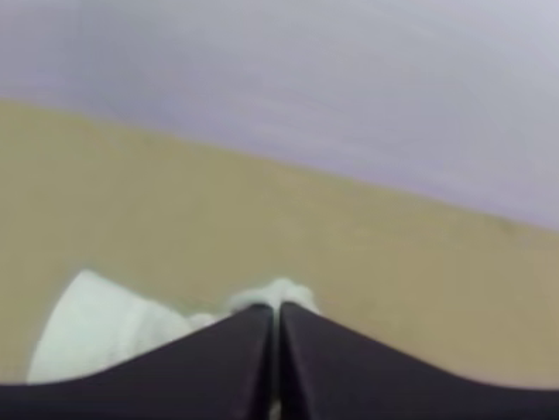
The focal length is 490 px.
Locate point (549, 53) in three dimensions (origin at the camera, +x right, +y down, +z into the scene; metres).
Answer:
(0.289, -0.164, 0.443)

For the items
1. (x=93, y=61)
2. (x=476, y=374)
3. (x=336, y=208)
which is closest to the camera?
(x=476, y=374)

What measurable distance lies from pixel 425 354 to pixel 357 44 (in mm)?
289

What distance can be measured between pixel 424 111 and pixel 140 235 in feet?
1.113

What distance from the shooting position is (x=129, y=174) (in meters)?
0.323

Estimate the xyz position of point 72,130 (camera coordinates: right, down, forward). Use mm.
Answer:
(-152, -57, 331)

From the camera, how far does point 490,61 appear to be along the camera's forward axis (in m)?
0.454

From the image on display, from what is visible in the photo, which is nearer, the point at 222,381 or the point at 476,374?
the point at 222,381

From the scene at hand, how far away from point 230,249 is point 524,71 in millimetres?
372

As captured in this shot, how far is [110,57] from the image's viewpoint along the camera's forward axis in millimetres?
441

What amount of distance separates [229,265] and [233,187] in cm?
6.9

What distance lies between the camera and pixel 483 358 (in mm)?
318

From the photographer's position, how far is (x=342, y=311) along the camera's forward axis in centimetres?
30.7

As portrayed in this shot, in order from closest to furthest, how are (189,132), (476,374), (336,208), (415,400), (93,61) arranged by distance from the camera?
(415,400)
(476,374)
(336,208)
(93,61)
(189,132)

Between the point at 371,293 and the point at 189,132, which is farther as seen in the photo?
the point at 189,132

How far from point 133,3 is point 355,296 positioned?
318 mm

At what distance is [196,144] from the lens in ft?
1.205

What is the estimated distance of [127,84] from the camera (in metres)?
0.464

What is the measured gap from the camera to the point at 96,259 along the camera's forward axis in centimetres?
27.1

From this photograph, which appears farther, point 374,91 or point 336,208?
point 374,91

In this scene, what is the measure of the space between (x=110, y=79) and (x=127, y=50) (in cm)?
3.9

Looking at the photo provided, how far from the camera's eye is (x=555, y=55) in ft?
1.462

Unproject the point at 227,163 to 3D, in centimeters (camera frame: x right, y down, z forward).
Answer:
(-3.9, -3.5, 36.5)
